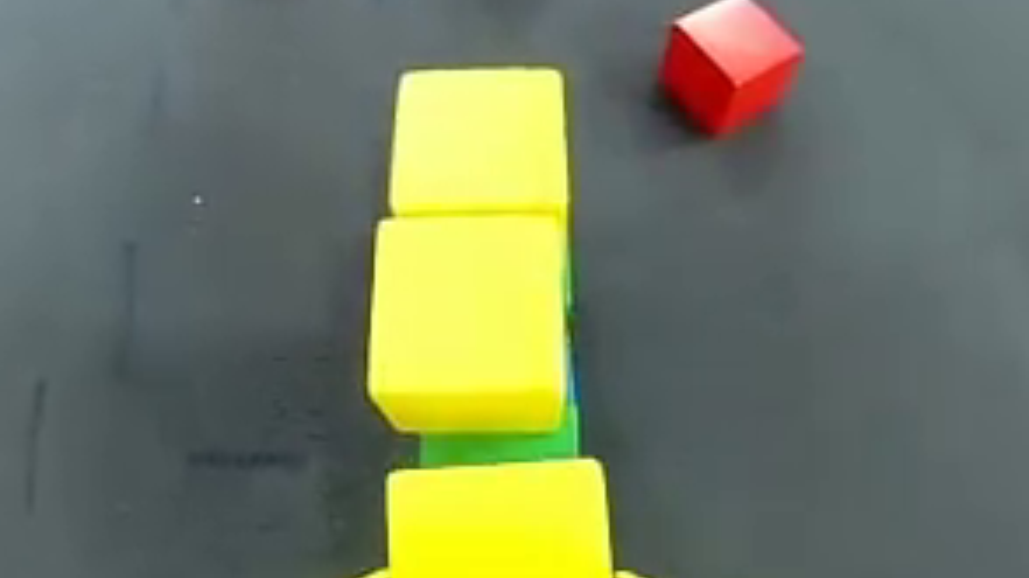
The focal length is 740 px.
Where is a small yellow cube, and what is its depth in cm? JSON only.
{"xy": [481, 145], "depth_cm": 13.0}
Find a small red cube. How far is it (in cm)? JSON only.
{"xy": [729, 57], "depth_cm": 21.1}
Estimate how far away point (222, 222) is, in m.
0.228
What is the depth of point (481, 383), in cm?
11.5
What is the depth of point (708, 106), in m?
0.226
